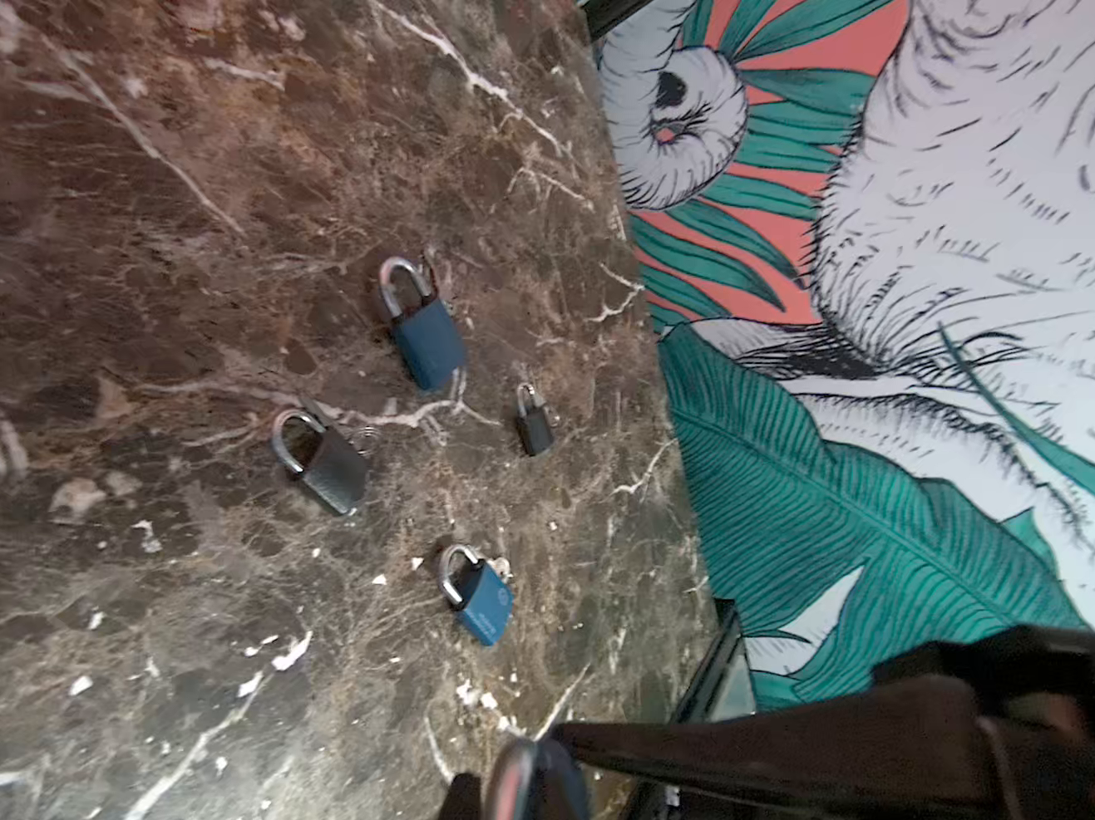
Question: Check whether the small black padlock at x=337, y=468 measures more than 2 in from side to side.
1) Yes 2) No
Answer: 2)

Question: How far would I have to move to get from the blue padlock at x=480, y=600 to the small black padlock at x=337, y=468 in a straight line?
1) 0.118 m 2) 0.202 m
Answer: 1)

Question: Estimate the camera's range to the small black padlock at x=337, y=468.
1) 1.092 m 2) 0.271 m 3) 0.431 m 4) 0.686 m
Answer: 2)

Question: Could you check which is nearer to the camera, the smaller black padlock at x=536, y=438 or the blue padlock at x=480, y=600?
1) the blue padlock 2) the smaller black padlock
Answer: 1)

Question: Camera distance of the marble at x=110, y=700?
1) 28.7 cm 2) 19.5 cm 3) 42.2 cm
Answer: 2)

